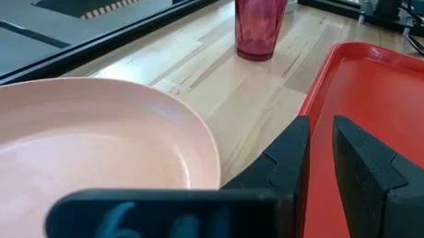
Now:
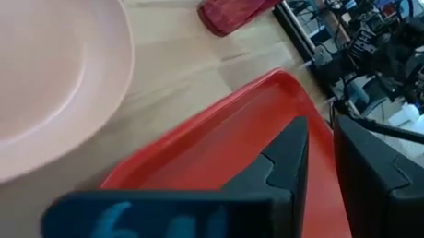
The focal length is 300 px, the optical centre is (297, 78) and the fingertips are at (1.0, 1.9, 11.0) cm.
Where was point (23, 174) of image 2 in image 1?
out of view
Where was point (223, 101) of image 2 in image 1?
[304, 105]
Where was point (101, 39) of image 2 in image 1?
[182, 131]
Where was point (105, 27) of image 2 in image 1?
[179, 121]
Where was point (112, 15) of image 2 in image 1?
[176, 109]
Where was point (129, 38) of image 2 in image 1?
[195, 116]
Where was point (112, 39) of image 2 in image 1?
[189, 125]
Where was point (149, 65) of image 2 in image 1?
[230, 123]
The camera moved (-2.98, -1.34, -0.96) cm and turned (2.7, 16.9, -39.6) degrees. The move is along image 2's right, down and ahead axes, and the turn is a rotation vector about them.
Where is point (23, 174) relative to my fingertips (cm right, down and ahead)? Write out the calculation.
Match in image 1: out of view, so can't triangulate
Estimated depth ≈ 15.8 cm
Right of the camera ≈ -14.6 cm
Down from the camera ≈ 5.1 cm
Offset = (right, down, depth) − fingertips = (-14.6, 5.1, 15.8) − (1.0, 1.9, 11.0) = (-15.6, 3.2, 4.8) cm
If I closed now, would that point be between the fingertips? no
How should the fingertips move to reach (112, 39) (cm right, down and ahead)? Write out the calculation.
Match in image 1: (189, 125)
Lens distortion: small
Without the rotation = (189, 125) rotated by (-2.7, -16.9, 39.6) degrees = (68, 20)
Shift in x = 68 − 112 = -44 px
Pixels from centre = 68 − 297 = -229 px
Depth = (focal length × move right − pixels from centre × move ahead) ÷ shift = (300 × (-2.98) − (-229) × (-0.96)) ÷ (-44) = (-894 − 219.84) ÷ (-44) = -1113.84 ÷ (-44) = 25.3 cm
Right of the camera ≈ -15.8 cm
Down from the camera ≈ -3.3 cm
Offset = (right, down, depth) − fingertips = (-15.8, -3.3, 25.3) − (1.0, 1.9, 11.0) = (-16.8, -5.2, 14.3) cm
If I closed now, would that point be between the fingertips? no
